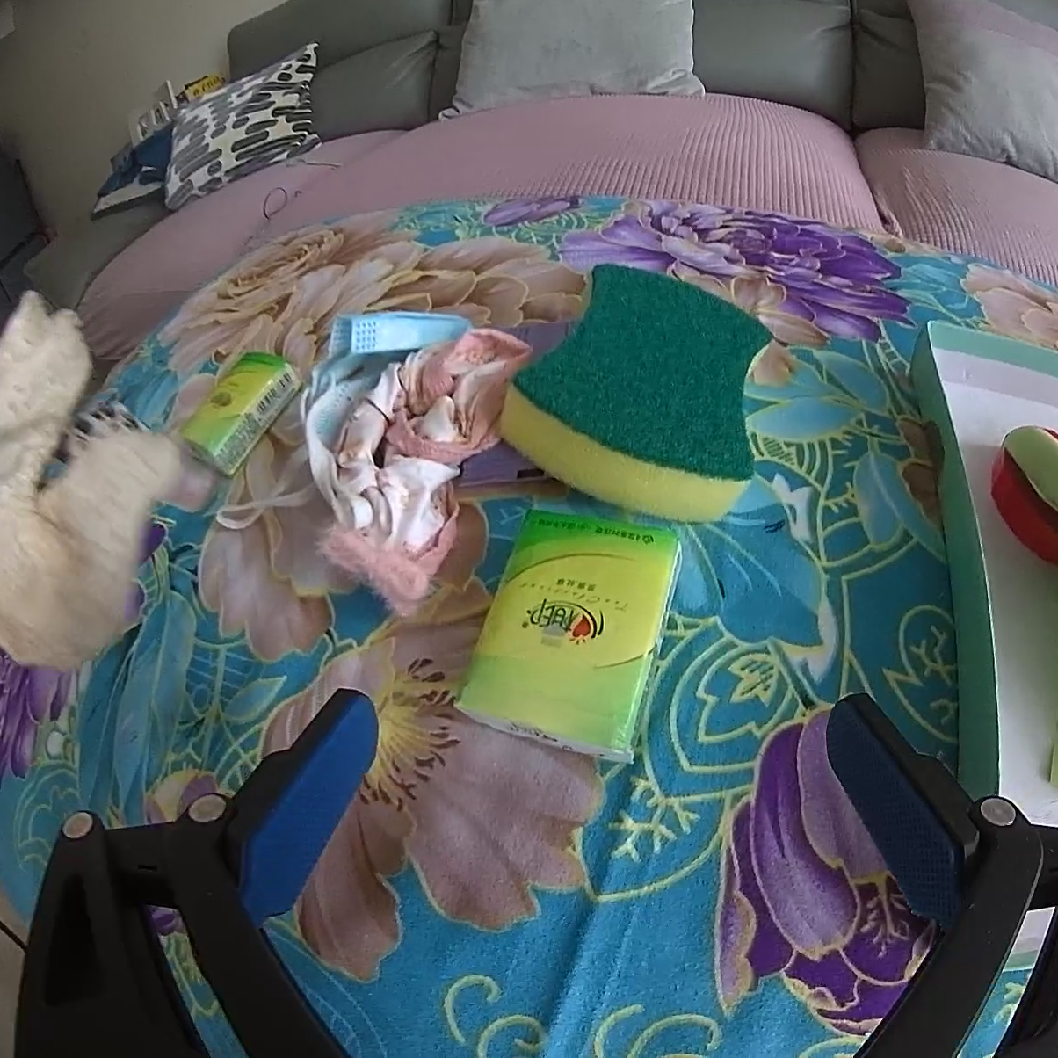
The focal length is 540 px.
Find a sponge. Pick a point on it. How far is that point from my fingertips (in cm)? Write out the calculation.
Where the fingertips would meet: at (601, 685), depth ≈ 12.9 cm
Sponge: at (634, 413), depth ≈ 15.3 cm
Forward = object depth - fingertip depth = 15.3 - 12.9 = 2.4 cm
Right of the fingertips ≈ 0.9 cm
Down from the fingertips ≈ -7.2 cm
Distance = √(forward² + right² + down²) = √(2.4² + 0.9² + (-7.2)²) = 7.6 cm
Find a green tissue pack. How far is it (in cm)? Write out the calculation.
Position in the image: (570, 635)
Edges: (491, 606), (656, 649)
Size in the image = √((656 - 491)² + (649 - 606)²) = 171 px
Physical size ≈ 4.6 cm
Distance = focal length × physical size / size in the image = 540 × 4.6 / 171 = 14.5 cm
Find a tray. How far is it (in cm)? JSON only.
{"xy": [961, 385], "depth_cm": 19.9}
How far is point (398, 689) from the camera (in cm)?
15.7
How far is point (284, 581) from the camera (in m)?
0.18
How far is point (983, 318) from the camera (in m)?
0.23
